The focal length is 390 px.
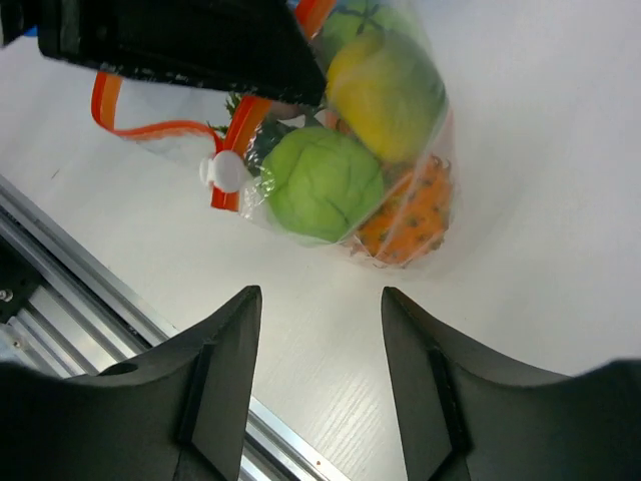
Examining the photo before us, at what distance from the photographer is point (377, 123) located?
0.214m

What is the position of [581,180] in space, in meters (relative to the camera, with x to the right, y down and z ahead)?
(0.230, -0.057, 0.347)

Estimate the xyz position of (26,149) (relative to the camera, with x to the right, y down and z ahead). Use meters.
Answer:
(-0.364, -0.116, 0.473)

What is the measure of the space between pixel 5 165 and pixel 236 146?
48.7 centimetres

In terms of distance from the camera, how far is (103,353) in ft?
1.312

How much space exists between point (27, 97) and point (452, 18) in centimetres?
51.8

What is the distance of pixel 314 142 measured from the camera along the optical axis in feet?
0.696

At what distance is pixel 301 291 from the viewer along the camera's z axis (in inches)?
14.74

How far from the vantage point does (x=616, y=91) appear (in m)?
0.357

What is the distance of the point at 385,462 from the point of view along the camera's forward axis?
33.1 centimetres

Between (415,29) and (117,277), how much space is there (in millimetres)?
408

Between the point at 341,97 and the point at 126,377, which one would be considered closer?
the point at 126,377

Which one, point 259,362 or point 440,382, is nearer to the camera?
point 440,382

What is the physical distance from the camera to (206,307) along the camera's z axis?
0.389m

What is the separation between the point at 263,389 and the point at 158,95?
0.347 metres

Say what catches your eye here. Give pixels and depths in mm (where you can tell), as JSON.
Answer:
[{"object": "bag", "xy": [431, 140]}, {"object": "white slider", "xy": [222, 170], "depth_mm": 145}, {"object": "zipper", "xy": [240, 129], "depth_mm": 148}]

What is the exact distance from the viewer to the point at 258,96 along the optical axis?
0.140m

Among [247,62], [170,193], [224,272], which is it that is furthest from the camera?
[170,193]
